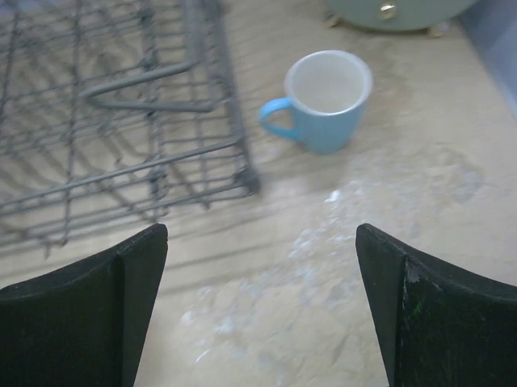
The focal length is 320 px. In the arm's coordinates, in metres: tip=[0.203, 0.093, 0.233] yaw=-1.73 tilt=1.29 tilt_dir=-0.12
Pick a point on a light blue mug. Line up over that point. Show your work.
Light blue mug: at (327, 97)
Going straight down, the gripper lands at: (290, 286)
Offset right in the image ≈ 0.057 m
Offset up in the image ≈ 0.219 m
Image right, in the arm's axes = (cos(yaw), sin(yaw)) = (cos(-1.73), sin(-1.73)) = (-0.159, -0.987)
Image up, in the arm's axes = (-sin(yaw), cos(yaw)) = (0.987, -0.159)
Move = offset right · image right + offset up · image up = 0.057 · (-0.159, -0.987) + 0.219 · (0.987, -0.159) = (0.207, -0.091) m
New position = tip + move = (0.203, 0.093) + (0.207, -0.091) = (0.410, 0.002) m
Distance to move = √(0.207² + (-0.091)²) = 0.226 m
Lined up before the move (within 0.02 m)? 0.226 ≥ 0.02, so no
